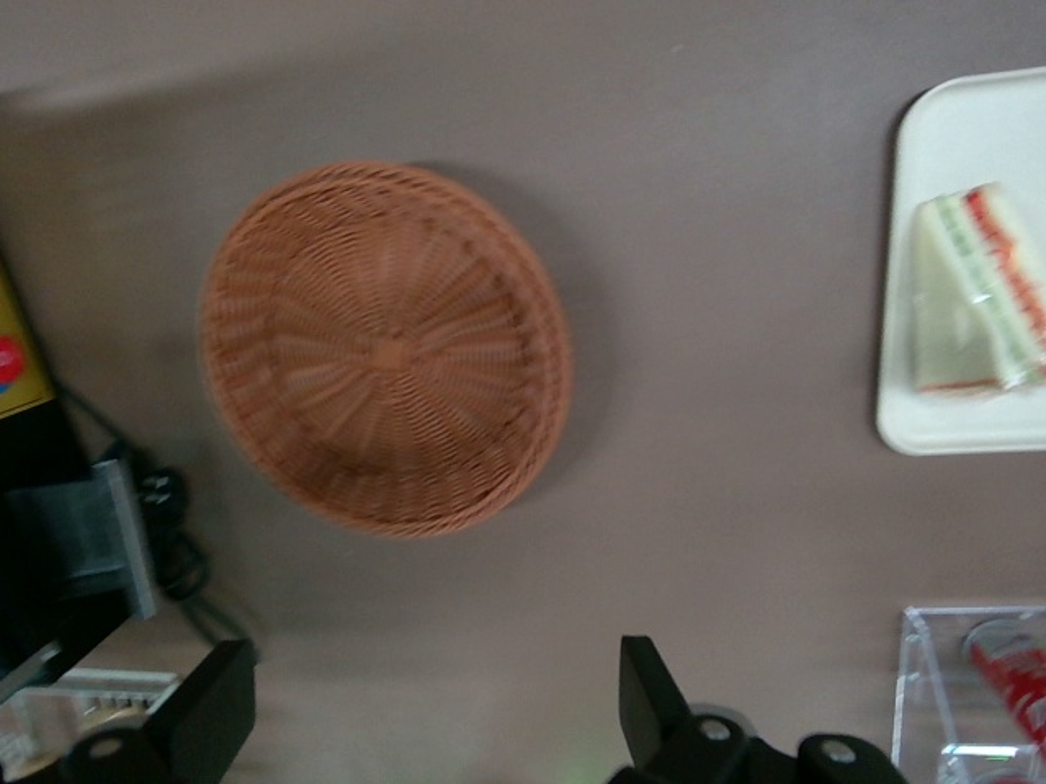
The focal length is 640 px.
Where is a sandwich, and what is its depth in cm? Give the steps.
Location: (978, 293)
Endpoints: (975, 188), (980, 393)
Size in the image = sqrt((980 - 975)**2 + (393 - 188)**2) = 205 px
True size ~ 14.3 cm
Distance from the camera = focal length * true size / size in the image = 640 * 14.3 / 205 = 44.6 cm
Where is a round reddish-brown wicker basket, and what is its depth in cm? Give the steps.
Location: (386, 347)
Endpoints: (248, 211), (526, 488)
Size in the image = sqrt((526 - 248)**2 + (488 - 211)**2) = 392 px
True size ~ 28.8 cm
Distance from the camera = focal length * true size / size in the image = 640 * 28.8 / 392 = 47.0 cm
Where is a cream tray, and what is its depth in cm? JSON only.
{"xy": [956, 430], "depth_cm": 48.6}
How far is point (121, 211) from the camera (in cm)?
52.8
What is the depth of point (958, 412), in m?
0.482
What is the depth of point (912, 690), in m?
0.568
